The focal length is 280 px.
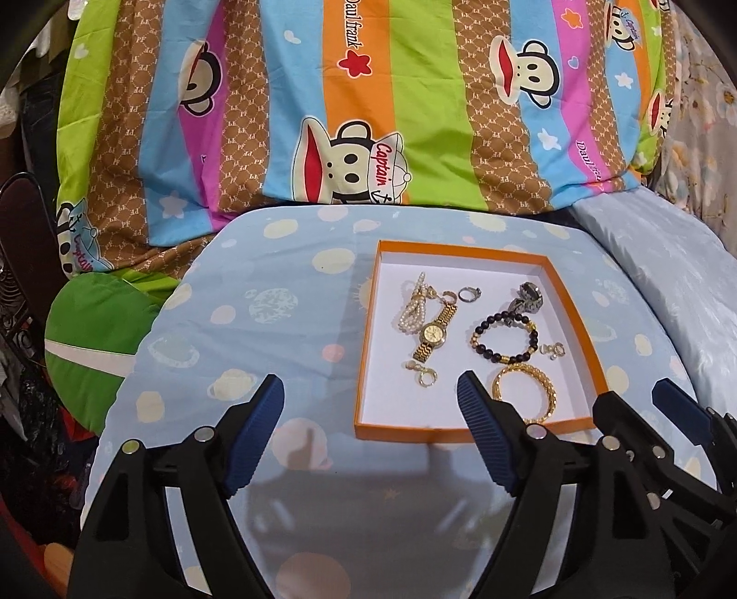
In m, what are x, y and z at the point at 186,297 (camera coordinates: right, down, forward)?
(-0.218, -0.002, 0.290)

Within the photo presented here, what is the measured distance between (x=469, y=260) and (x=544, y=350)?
13.6 cm

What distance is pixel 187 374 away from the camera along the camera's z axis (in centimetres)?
21.8

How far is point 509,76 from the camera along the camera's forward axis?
1.382 ft

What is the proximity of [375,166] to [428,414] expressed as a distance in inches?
17.03

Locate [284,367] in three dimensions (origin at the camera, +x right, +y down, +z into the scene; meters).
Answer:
(-0.071, 0.058, 0.229)

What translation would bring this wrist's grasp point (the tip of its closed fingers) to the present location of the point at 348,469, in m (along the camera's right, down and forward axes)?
(-0.013, 0.082, 0.039)

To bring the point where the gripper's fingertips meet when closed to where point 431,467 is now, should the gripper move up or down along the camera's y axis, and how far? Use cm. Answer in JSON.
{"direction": "down", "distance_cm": 8.2}

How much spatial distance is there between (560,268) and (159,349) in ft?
1.648

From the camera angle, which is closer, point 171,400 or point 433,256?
point 171,400

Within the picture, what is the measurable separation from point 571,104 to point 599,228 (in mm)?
383

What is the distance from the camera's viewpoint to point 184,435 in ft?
0.579

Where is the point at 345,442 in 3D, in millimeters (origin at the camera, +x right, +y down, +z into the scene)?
(-16, 102, 184)

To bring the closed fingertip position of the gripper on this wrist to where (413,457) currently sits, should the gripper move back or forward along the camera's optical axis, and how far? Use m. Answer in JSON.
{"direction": "forward", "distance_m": 0.044}

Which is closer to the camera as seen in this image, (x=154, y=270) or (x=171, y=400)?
(x=171, y=400)

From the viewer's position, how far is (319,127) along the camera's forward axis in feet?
1.377

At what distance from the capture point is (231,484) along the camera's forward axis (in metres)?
0.055

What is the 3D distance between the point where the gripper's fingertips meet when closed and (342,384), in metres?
0.096

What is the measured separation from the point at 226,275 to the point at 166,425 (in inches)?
7.65

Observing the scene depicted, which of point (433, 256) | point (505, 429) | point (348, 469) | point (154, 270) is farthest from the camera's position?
point (154, 270)

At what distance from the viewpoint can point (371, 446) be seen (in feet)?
0.597

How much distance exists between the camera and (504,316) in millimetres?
248

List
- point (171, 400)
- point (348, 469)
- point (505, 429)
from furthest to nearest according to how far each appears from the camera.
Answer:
point (171, 400) > point (348, 469) > point (505, 429)

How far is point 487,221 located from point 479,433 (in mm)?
391

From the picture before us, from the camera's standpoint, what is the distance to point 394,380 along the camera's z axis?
0.723 ft

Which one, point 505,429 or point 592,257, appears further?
point 592,257

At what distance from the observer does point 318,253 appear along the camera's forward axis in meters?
0.343
